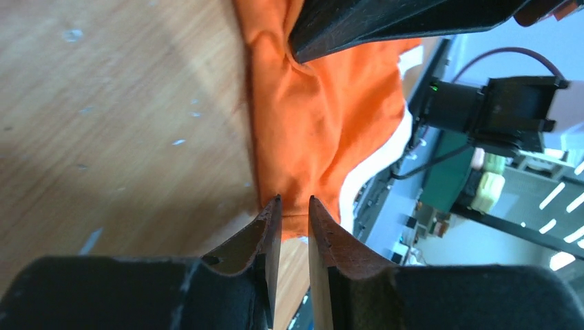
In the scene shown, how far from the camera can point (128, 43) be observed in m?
0.074

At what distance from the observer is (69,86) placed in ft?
0.219

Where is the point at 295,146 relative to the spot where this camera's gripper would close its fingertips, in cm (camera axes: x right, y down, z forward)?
(0.1, -2.7, -1.6)

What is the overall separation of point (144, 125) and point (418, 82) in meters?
0.364

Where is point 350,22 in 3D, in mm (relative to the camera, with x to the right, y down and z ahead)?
(17, -47, 96)

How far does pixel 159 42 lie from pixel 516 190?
4814 millimetres

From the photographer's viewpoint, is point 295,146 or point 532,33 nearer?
point 295,146

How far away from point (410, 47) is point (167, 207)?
0.211m

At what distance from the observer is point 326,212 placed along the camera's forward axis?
0.119 metres

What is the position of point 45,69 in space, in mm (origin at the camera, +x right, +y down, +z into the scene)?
(-53, -21, 62)

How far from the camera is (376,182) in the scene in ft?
1.161

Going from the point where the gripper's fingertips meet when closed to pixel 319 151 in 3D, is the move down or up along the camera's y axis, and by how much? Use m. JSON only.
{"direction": "up", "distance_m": 0.025}

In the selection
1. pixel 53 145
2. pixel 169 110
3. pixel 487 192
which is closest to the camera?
pixel 53 145

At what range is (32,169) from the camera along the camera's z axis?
0.066 meters

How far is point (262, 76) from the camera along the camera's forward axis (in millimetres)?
110

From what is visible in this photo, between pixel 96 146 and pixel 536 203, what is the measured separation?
4.885m

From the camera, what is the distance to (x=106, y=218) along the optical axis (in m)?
0.085

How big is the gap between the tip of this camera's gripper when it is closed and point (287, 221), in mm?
11

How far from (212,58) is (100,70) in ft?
0.116

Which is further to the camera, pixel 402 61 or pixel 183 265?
pixel 402 61

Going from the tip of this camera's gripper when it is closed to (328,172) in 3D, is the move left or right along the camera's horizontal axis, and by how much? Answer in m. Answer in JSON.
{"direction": "right", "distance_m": 0.019}

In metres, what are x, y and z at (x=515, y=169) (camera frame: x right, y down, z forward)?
(2.885, 0.020, 3.894)

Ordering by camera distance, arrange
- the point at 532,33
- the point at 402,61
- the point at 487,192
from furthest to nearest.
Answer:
the point at 487,192 > the point at 532,33 > the point at 402,61

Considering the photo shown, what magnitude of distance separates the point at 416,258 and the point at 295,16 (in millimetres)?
1054

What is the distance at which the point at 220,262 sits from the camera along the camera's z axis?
0.071m

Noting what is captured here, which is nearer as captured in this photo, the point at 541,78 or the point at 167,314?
the point at 167,314

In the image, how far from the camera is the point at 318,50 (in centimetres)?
10.7
